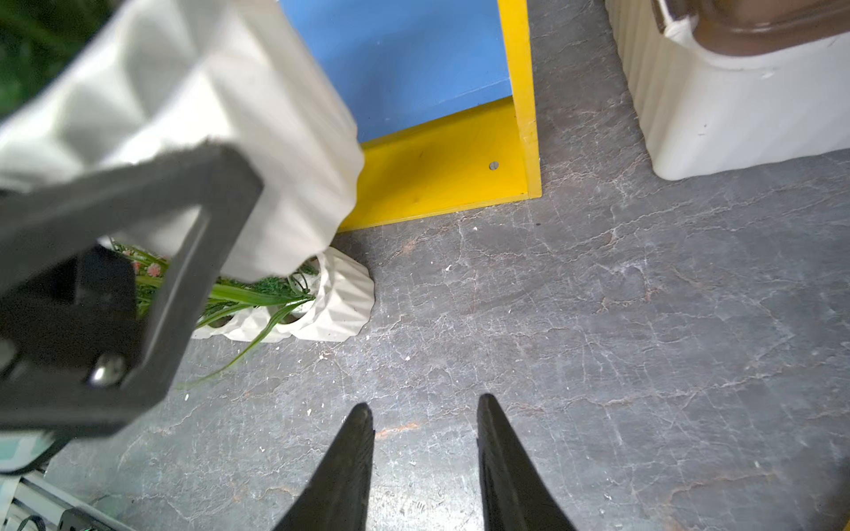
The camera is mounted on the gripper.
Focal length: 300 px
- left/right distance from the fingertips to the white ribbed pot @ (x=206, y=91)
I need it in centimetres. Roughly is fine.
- Seen from the wrist camera, the white ribbed pot @ (x=206, y=91) is offset from the fingertips by 5 cm left.
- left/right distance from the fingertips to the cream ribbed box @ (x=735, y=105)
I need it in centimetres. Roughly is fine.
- Seen from the wrist camera, the cream ribbed box @ (x=735, y=105) is offset from the fingertips by 18 cm right.
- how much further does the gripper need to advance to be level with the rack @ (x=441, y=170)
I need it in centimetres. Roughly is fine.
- Looking down the gripper's axis, the fingertips are behind the rack @ (x=441, y=170) by 28 cm.
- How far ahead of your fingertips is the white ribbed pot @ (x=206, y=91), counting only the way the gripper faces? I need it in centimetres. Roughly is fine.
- Along the gripper's pointing direction, the white ribbed pot @ (x=206, y=91) lies ahead of the fingertips by 2 cm.
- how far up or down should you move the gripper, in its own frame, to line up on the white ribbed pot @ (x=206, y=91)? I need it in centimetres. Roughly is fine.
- For the arm to point straight at the white ribbed pot @ (x=206, y=91), its up/down shift in the end effector's frame is 9 cm up.
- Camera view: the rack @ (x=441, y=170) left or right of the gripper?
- For alignment with the rack @ (x=441, y=170), the direction of travel is right.
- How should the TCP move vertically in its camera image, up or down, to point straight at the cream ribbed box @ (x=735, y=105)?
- As shown by the wrist cam, the gripper reaches the cream ribbed box @ (x=735, y=105) in aim by moving up.
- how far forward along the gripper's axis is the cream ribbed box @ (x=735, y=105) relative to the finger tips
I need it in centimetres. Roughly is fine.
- Along where the gripper points, the separation between its tips and the cream ribbed box @ (x=735, y=105) is 12 cm.
